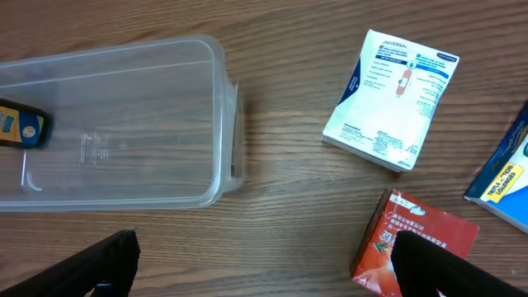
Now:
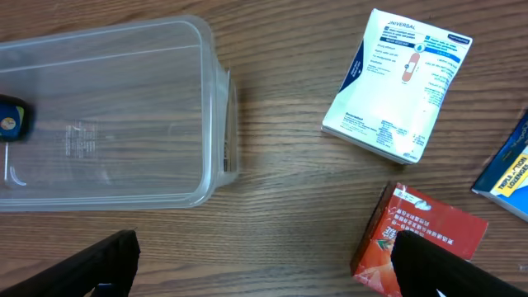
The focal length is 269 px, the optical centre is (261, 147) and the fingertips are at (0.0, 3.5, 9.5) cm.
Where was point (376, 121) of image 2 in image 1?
[373, 131]
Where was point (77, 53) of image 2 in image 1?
[95, 67]
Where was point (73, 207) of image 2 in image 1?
[86, 208]
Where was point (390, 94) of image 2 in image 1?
[385, 106]
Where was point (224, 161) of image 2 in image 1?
[232, 167]
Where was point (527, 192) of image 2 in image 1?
[514, 198]
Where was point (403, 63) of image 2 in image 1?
[396, 78]
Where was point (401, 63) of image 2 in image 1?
[395, 79]
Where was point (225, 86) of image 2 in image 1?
[233, 98]
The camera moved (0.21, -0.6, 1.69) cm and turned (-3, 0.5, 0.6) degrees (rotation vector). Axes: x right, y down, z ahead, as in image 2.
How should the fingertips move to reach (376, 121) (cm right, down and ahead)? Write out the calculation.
Match in image 1: (373, 131)
Lens distortion: small
With the camera's turn undone = (373, 131) rotated by (3, -0.5, -0.6) degrees = (371, 116)
Shift in x = 371 − 376 = -5 px, too small to triangulate
Depth ≈ 21.5 cm
Right of the camera = (x − centre x) × depth / focal length = (376 − 261) × 21.5 / 269 = 9.2 cm
Down from the camera = (y − centre y) × depth / focal length = (121 − 147) × 21.5 / 269 = -2.1 cm
Offset = (right, down, depth) − fingertips = (9.2, -2.1, 21.5) − (0.0, 3.5, 9.5) = (9.2, -5.6, 12.0) cm
Between the fingers? no
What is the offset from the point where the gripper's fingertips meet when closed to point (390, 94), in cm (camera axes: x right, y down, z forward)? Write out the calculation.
Match in image 1: (385, 106)
Lens distortion: small
With the camera's turn undone = (385, 106) rotated by (3, -0.5, -0.6) degrees = (383, 90)
Shift in x = 383 − 390 = -7 px, too small to triangulate
Depth ≈ 21.5 cm
Right of the camera = (x − centre x) × depth / focal length = (390 − 261) × 21.5 / 269 = 10.3 cm
Down from the camera = (y − centre y) × depth / focal length = (94 − 147) × 21.5 / 269 = -4.2 cm
Offset = (right, down, depth) − fingertips = (10.3, -4.2, 21.5) − (0.0, 3.5, 9.5) = (10.3, -7.7, 12.0) cm
Between the fingers? no
